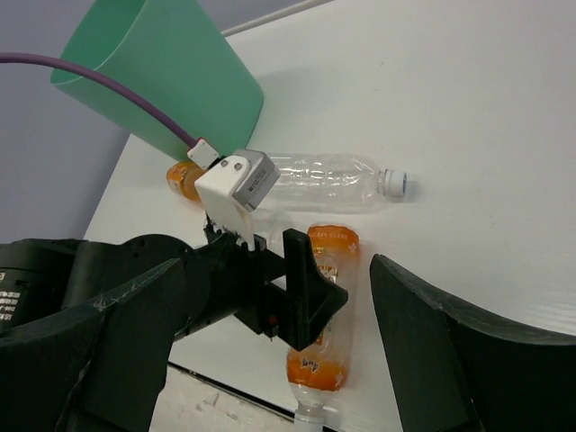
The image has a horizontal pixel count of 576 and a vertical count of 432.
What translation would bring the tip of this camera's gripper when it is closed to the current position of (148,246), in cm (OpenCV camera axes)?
(-7.2, -0.4, 4.6)

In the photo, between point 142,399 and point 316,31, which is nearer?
point 142,399

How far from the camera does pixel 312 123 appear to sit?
571mm

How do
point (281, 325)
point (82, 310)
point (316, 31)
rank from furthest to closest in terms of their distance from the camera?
point (316, 31), point (281, 325), point (82, 310)

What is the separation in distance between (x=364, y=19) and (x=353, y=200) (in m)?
0.36

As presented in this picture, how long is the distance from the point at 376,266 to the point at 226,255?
164 mm

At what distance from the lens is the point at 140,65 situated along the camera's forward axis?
1.469 feet

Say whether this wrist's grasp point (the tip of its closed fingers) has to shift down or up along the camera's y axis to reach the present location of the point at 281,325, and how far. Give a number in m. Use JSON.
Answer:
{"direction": "down", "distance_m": 0.070}

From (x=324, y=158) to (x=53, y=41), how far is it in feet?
2.27

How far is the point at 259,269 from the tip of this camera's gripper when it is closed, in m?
0.14

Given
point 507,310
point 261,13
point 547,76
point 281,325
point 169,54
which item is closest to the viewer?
point 281,325

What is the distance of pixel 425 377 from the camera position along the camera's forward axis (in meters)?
0.09

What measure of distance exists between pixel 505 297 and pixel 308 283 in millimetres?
202

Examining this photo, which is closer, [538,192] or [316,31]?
[538,192]

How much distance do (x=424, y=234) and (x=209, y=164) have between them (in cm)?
25.7

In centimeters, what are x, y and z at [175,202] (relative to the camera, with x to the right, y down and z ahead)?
(-21.7, -3.0, 67.3)

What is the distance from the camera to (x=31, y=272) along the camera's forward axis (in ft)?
0.68

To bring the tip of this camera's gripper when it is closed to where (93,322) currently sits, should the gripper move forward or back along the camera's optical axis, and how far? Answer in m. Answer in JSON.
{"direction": "back", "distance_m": 0.067}

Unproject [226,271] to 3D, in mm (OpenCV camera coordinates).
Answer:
(-49, 41, 276)

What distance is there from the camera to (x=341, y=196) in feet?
1.58

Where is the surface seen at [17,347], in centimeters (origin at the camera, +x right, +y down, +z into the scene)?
(-4.7, 2.2, 6.1)

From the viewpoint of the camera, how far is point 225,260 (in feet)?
0.91

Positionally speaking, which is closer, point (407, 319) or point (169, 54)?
point (407, 319)

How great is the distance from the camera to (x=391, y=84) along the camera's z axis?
0.52 m

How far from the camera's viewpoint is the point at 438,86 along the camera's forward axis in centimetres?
47.7

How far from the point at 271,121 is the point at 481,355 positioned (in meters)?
0.60

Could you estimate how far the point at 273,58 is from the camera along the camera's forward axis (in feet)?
2.31
